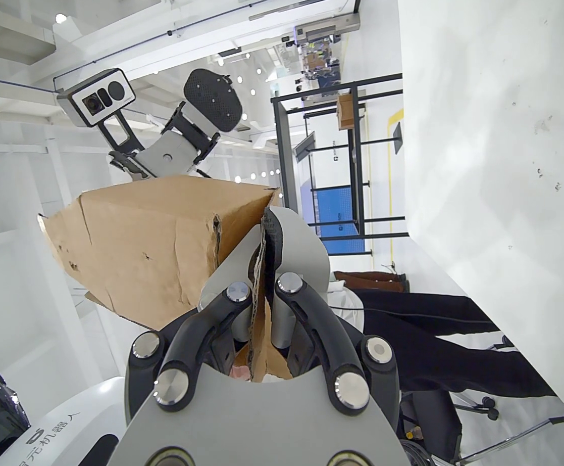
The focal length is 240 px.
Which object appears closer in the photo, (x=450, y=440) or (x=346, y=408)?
(x=346, y=408)

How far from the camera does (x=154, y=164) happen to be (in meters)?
0.23

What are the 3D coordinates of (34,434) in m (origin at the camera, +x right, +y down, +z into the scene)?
(-0.267, 0.218, 0.234)

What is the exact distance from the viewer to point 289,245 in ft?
0.34

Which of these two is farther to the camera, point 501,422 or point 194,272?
point 501,422

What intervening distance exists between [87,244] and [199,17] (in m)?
3.80

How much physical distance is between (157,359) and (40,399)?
364.6cm

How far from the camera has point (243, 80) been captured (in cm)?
496.3

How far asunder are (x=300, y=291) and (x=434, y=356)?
0.90 meters

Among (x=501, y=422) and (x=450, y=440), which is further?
(x=501, y=422)

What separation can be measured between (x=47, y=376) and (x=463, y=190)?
145.23 inches

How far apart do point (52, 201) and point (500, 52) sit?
12.825ft

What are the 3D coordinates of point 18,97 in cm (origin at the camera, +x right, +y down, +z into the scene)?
(-269.9, -137.9, 215.8)

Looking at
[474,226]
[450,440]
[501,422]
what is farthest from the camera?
[501,422]

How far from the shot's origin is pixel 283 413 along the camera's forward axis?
5.7cm

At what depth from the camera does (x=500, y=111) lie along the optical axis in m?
0.21

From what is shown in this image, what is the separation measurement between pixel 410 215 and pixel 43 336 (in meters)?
3.54

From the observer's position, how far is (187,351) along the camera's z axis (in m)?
0.07

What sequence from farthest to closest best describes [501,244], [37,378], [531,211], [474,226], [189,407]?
[37,378] → [474,226] → [501,244] → [531,211] → [189,407]

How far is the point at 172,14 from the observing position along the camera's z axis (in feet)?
8.74

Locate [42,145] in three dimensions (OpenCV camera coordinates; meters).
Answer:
(-2.870, -1.036, 2.649)

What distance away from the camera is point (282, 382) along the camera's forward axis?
0.208 ft

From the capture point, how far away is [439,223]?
0.36 m
